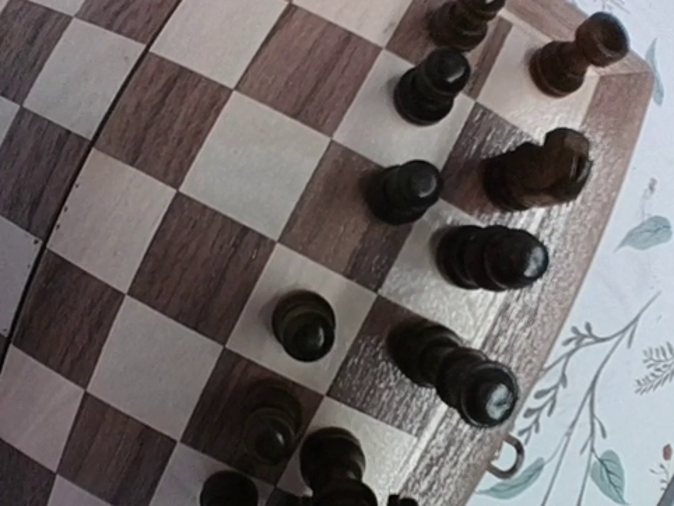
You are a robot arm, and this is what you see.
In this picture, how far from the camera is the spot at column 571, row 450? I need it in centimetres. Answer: 15.5 centimetres
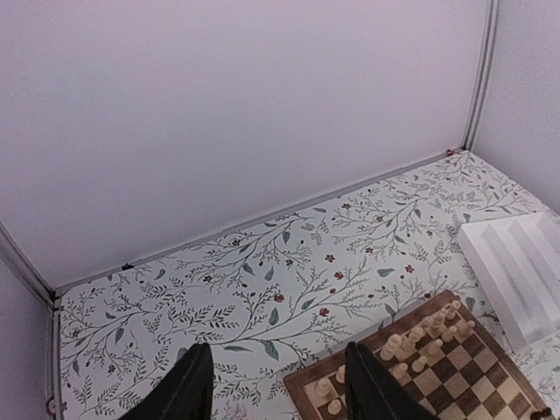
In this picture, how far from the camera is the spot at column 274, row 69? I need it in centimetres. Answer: 45.0 centimetres
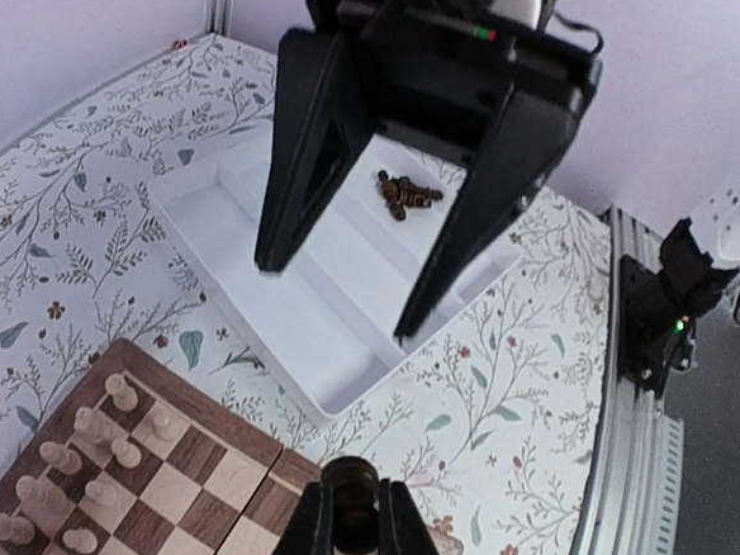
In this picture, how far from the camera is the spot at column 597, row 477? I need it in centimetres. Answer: 33.3 centimetres
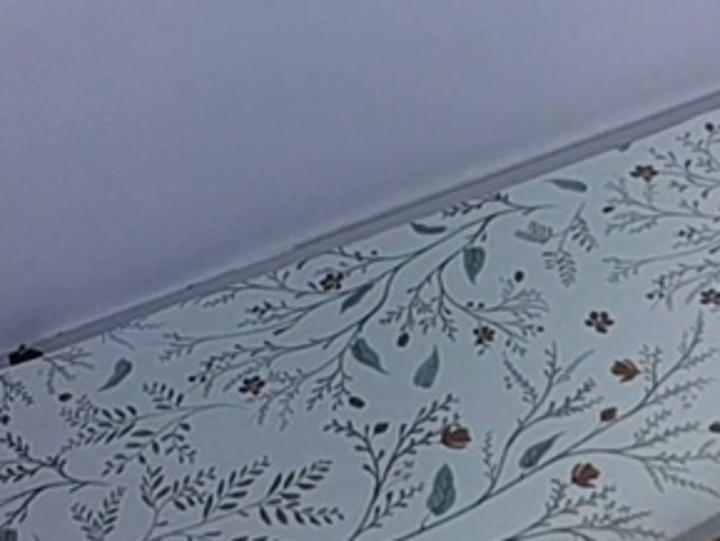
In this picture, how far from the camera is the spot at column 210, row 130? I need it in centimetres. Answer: 52.2 centimetres
